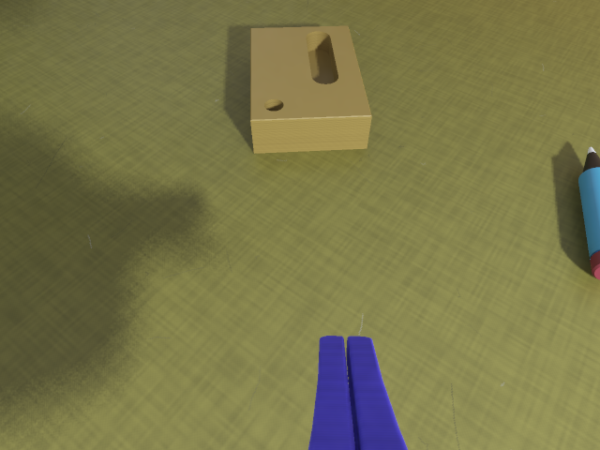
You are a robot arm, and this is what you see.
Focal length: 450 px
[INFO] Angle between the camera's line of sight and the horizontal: 52°
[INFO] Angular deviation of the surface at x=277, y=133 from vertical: 0°
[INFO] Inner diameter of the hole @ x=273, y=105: 12mm
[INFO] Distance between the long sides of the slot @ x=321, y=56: 18mm
